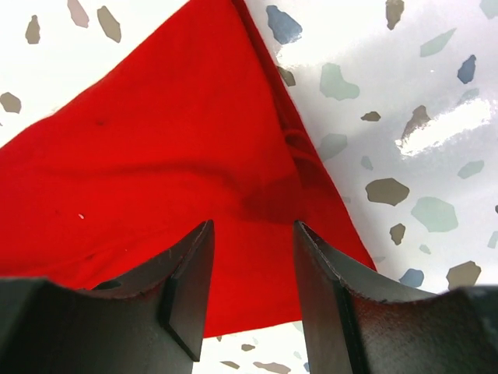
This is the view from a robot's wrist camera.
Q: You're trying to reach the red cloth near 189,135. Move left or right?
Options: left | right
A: left
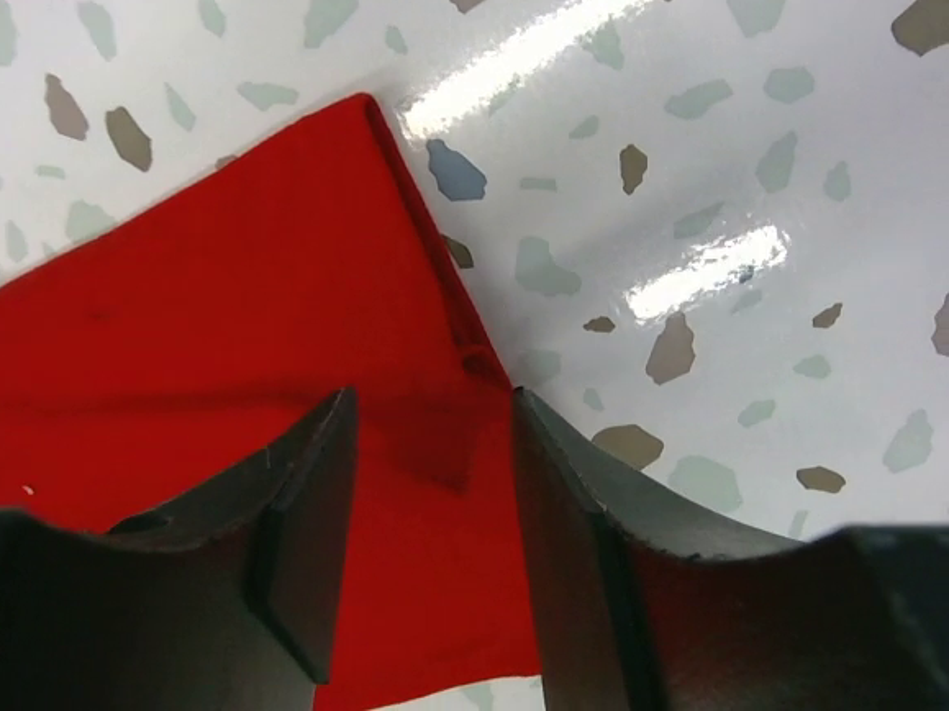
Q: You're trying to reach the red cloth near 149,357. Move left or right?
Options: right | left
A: left
